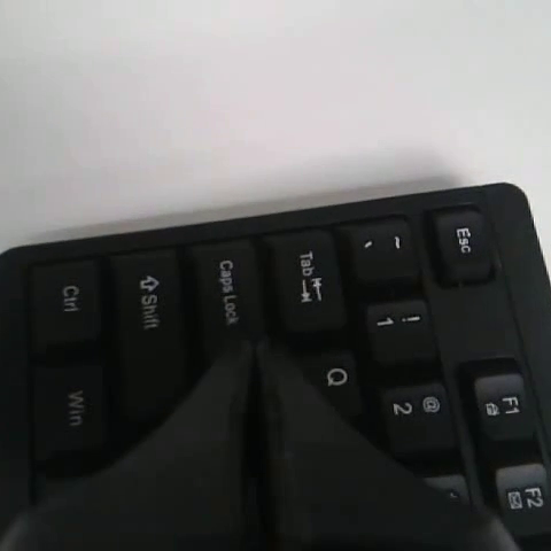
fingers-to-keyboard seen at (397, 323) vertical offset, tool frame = Up 1.1 cm
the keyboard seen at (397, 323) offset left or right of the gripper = Right 3.4 cm
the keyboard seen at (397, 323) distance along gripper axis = 1.9 cm
